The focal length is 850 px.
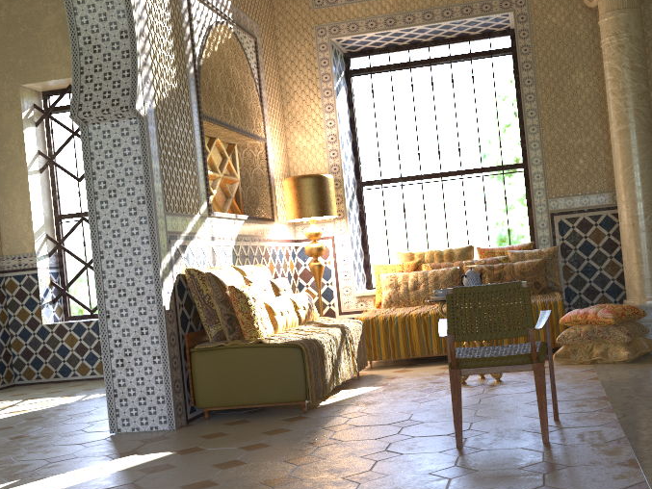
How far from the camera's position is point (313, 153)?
13322 millimetres

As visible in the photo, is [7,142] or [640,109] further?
[7,142]

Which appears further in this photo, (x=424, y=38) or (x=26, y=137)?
(x=26, y=137)

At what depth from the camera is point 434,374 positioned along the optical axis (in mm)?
10478

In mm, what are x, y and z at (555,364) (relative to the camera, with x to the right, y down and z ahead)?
(2808, 1469, 10264)

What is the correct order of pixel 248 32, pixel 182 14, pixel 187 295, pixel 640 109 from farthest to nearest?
pixel 248 32, pixel 640 109, pixel 182 14, pixel 187 295

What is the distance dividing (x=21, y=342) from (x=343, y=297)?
5.55 m

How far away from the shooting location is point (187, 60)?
9.84m

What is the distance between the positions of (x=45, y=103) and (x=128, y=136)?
725 cm

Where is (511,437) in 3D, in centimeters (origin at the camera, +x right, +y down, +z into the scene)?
(143, 149, 647)

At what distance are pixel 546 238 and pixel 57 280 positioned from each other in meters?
8.31

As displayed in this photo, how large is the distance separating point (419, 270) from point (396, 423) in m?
5.13

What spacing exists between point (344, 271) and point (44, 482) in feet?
23.2

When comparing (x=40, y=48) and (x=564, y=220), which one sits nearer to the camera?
(x=564, y=220)

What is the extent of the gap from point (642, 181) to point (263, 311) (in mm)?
5580

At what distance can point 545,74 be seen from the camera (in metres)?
12.5

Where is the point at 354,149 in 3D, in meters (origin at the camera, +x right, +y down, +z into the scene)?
(0.48, -1.57, 14.13)

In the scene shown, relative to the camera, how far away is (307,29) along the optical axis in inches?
526

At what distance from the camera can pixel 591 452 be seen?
18.8ft

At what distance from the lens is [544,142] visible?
40.9 ft

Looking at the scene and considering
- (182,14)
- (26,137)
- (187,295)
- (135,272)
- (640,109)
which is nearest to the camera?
(135,272)

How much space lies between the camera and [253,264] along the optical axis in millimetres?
11325

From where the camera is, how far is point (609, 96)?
1153 cm
